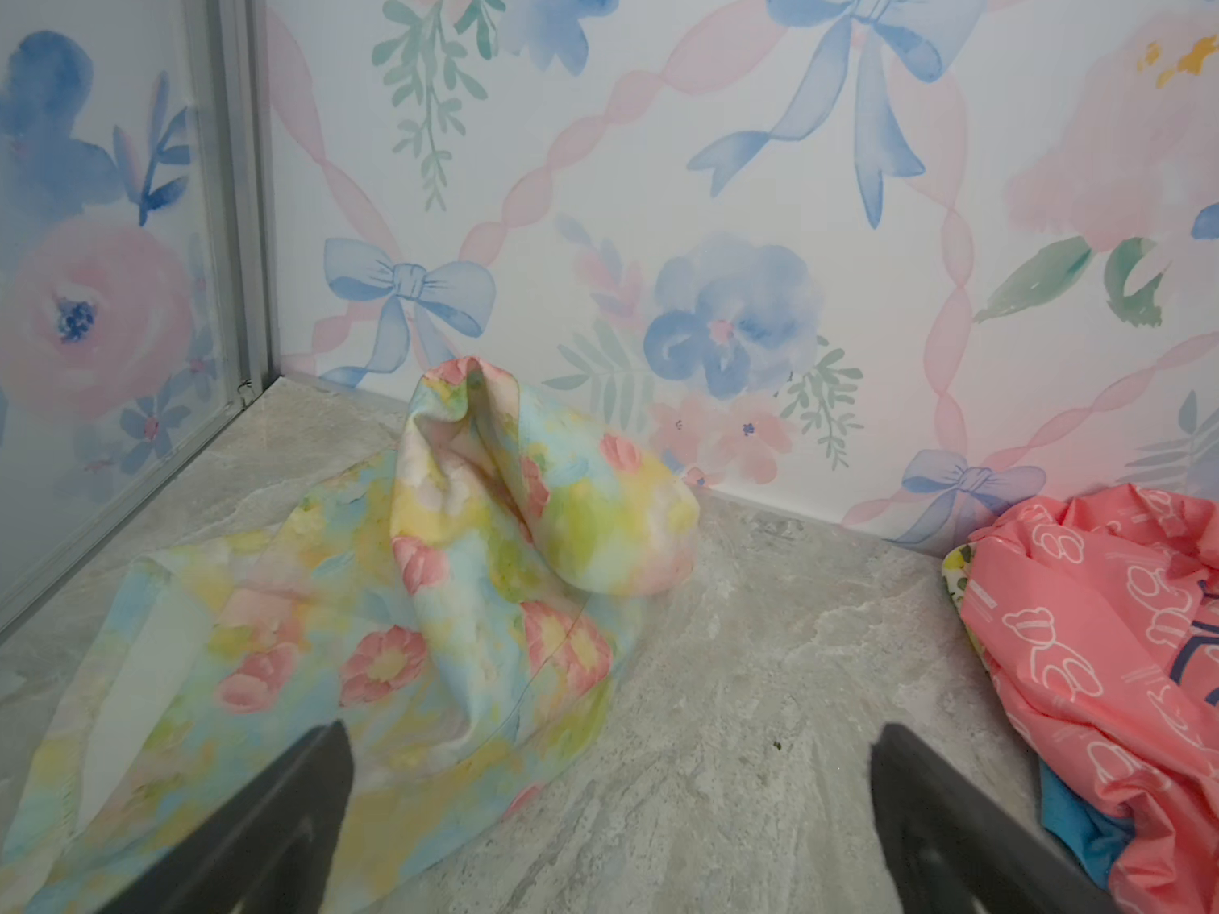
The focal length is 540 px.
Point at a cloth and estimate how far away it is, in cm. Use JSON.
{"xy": [435, 609], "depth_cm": 23.4}
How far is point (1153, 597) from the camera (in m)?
0.42
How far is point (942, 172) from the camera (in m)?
0.41
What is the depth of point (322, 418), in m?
0.44
